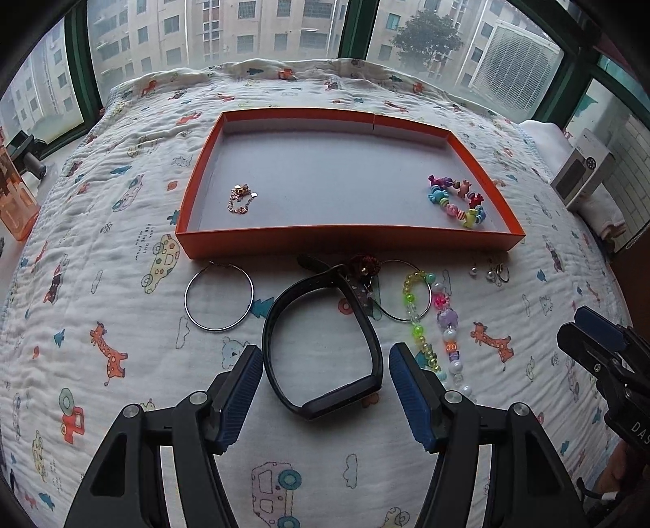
<question>Where along the depth axis is pixel 231,241, counting from the camera in inches? Answer in a sentence.</question>
<answer>The camera sees pixel 231,241 at a depth of 6.0 in.</answer>
<question>Guess how far pixel 216,159 is from the lens. [inches] Answer in a sentence.</question>
<answer>Judging by eye, pixel 216,159 is 8.5 in from the camera.</answer>
<question>Need depth of pixel 459,265 from the camera. [inches] Answer in a sentence.</question>
<answer>Along the camera's viewing axis, pixel 459,265 is 7.6 in out.</answer>
